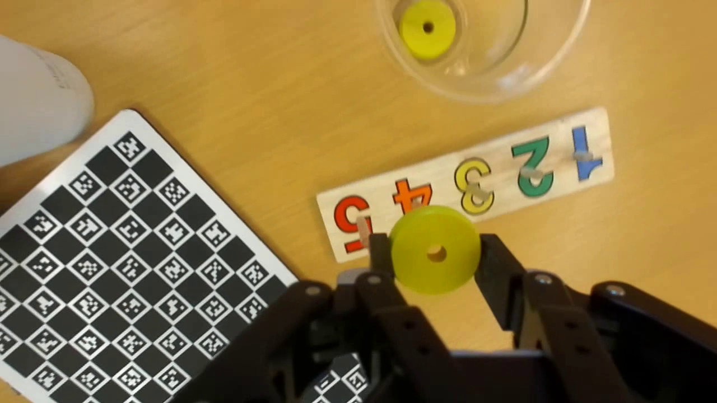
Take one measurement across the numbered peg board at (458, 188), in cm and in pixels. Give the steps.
Actual span ≈ 21.4 cm
Opposite edges: (327, 229), (610, 142)
Span in pixels = √((610 − 327)² + (229 − 142)²) = 296 px
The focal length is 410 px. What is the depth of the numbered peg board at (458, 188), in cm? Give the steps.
Distance from the camera = focal length × actual span / span in pixels = 410 × 21.4 / 296 = 29.6 cm
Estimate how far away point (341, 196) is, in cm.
29.0
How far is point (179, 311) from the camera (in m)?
0.30
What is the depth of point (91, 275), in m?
0.28
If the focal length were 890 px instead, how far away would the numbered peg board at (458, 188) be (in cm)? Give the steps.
Distance from the camera = focal length × actual span / span in pixels = 890 × 21.4 / 296 = 64.3 cm
